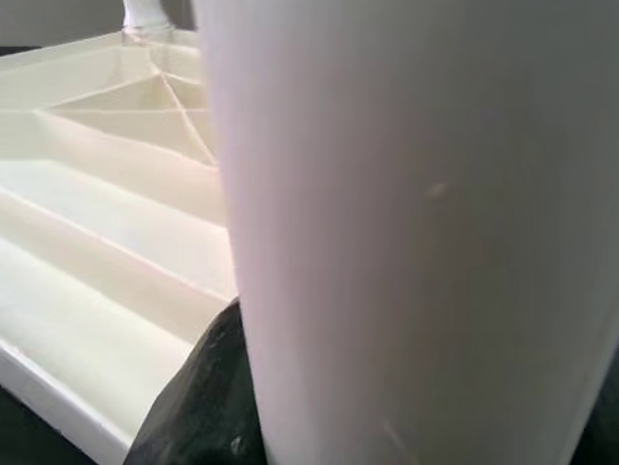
[request] Camera distance of point column 433, row 4? Roughly is fine.
[reply] Approx. 4 centimeters.
[request] need distance point column 433, row 4 to point column 200, row 360
Roughly is fine.
[reply] Approx. 5 centimeters.
[request] Report the depth value at point column 220, row 383. Roughly is fine.
[reply] Approx. 6 centimeters.
